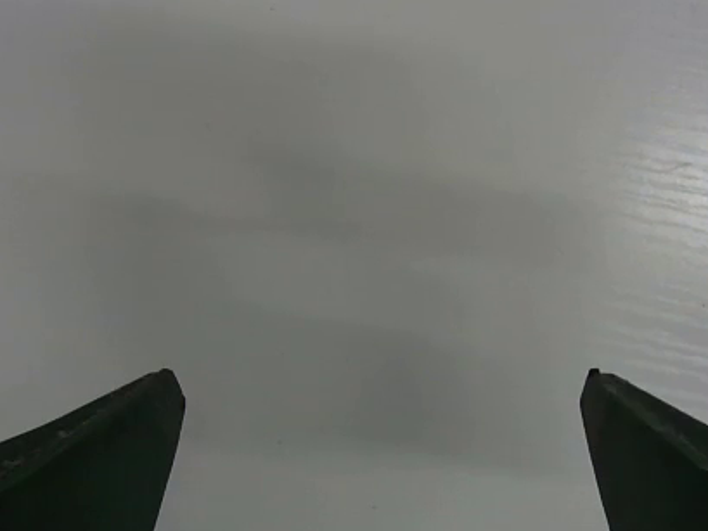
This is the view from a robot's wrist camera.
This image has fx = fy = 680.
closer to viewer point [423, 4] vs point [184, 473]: point [423, 4]
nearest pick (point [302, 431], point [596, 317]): point [596, 317]
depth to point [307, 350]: 23.5 centimetres
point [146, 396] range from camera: 13.2 centimetres
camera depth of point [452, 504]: 22.9 centimetres
